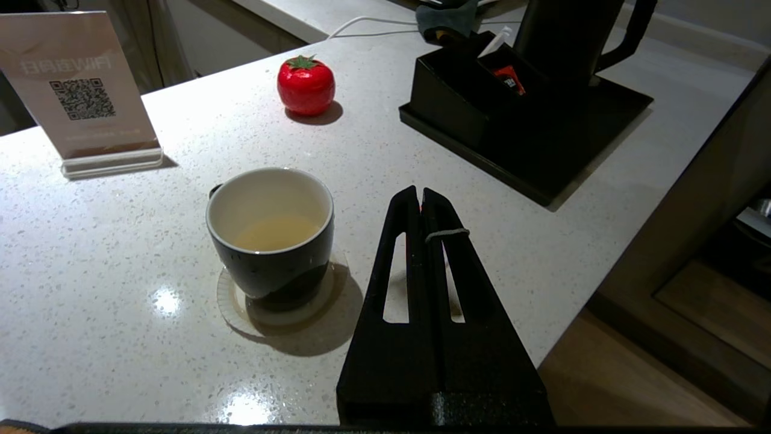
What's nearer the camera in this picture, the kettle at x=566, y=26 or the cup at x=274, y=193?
the cup
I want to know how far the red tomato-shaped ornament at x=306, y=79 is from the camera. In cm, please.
around 49.7cm
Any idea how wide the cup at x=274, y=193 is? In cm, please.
around 8.3cm
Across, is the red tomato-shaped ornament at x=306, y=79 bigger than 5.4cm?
yes
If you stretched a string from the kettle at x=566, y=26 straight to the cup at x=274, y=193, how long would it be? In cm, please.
around 46.0cm
